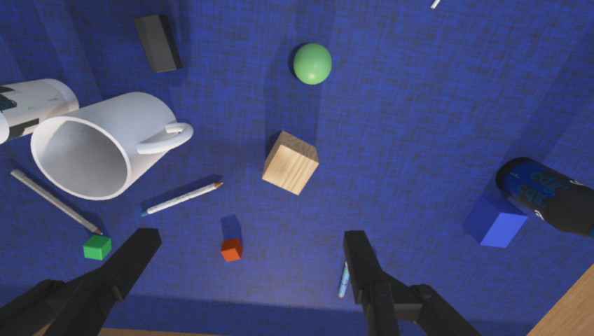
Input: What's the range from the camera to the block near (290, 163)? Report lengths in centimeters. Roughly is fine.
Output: 28
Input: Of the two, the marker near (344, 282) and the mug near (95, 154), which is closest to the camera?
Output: mug
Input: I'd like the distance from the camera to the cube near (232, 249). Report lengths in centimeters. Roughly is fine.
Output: 37
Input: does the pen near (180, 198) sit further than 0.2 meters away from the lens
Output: yes
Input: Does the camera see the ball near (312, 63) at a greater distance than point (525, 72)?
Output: no
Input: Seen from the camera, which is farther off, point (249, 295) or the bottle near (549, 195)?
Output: point (249, 295)
